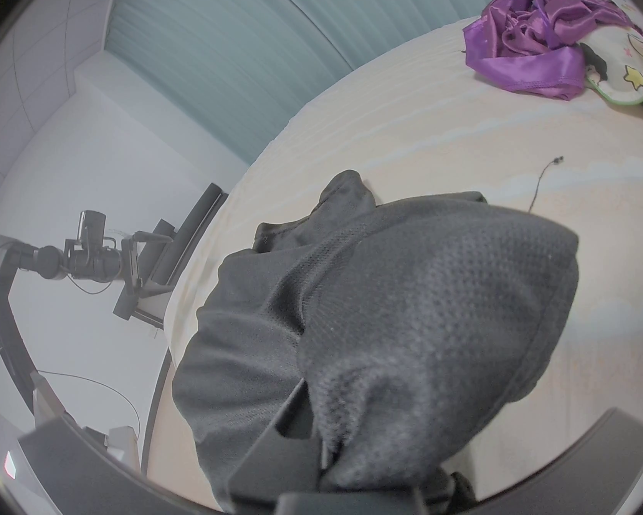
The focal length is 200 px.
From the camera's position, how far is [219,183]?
6.642ft

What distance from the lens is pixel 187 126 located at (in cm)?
170.8

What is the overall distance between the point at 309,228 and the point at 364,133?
0.157m

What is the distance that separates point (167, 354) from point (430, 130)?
268.6 cm

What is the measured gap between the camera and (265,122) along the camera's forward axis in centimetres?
164.3

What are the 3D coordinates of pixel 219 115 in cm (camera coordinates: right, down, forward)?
(-105.5, -143.4, 163.8)

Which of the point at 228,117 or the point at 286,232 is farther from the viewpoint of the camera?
the point at 228,117

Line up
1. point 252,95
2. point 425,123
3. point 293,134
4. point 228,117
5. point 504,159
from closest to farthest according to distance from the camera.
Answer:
point 504,159 < point 425,123 < point 293,134 < point 252,95 < point 228,117

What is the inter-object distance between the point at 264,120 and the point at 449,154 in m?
2.035

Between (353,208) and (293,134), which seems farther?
(293,134)

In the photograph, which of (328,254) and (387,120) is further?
(387,120)

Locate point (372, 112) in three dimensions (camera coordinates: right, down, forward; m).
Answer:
(0.077, -0.228, 0.264)

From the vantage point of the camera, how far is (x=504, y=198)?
7.9cm

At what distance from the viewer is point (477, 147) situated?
0.347ft

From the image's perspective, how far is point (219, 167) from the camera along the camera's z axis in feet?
6.552

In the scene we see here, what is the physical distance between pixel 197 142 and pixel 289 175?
225.6 centimetres

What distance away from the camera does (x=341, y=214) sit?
17.5cm

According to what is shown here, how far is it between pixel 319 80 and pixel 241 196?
4.241 feet

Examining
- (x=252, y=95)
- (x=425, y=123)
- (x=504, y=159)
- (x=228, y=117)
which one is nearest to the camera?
(x=504, y=159)

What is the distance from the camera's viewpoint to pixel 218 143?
1.963 meters

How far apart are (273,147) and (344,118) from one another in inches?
20.25

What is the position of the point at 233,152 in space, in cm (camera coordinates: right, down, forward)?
(-103.7, -122.7, 208.4)

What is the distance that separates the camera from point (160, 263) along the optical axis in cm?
162.3
